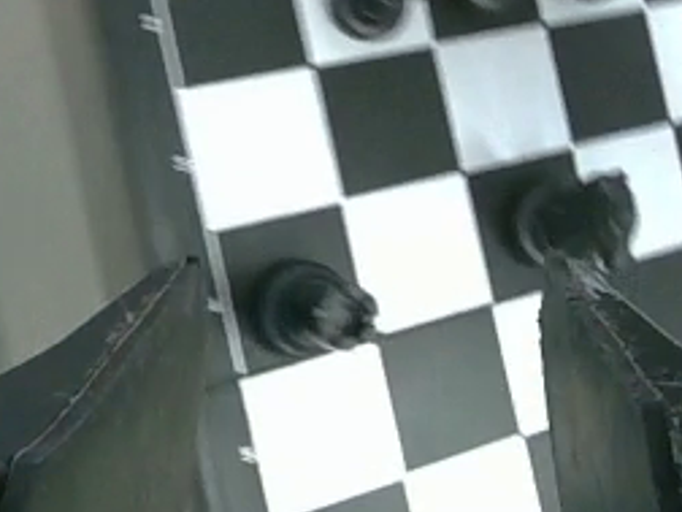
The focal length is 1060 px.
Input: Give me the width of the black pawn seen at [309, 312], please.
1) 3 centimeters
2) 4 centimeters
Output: 1) 3 centimeters
